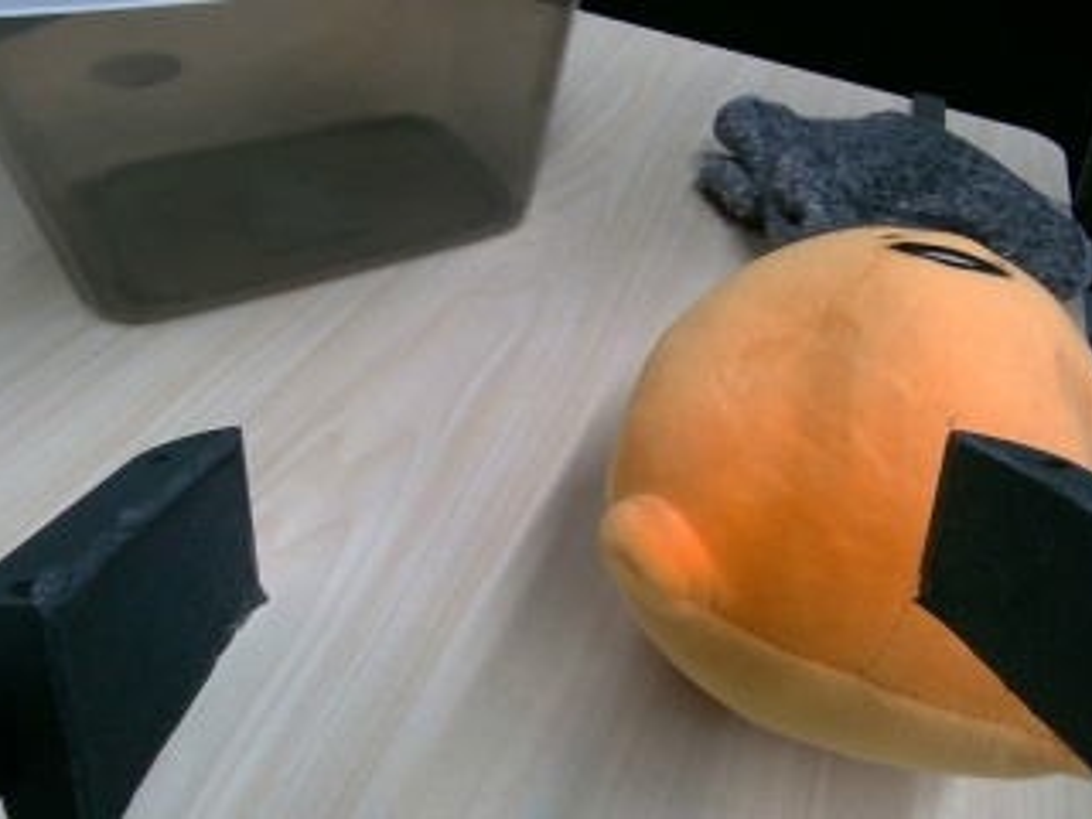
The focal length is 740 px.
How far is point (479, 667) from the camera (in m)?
0.206
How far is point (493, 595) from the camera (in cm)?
22.1
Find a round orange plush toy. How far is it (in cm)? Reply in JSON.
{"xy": [854, 527], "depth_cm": 13.9}
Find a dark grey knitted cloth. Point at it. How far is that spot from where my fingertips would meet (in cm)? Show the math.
Where the fingertips would meet: at (585, 458), depth ≈ 11.4 cm
Dark grey knitted cloth: at (892, 182), depth ≈ 36.3 cm
Forward = object depth - fingertip depth = 36.3 - 11.4 = 24.9 cm
Right of the fingertips ≈ 17.3 cm
Down from the fingertips ≈ -12.0 cm
Straight-line distance = √(forward² + right² + down²) = √(24.9² + 17.3² + (-12.0)²) = 32.6 cm
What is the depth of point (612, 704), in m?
0.203
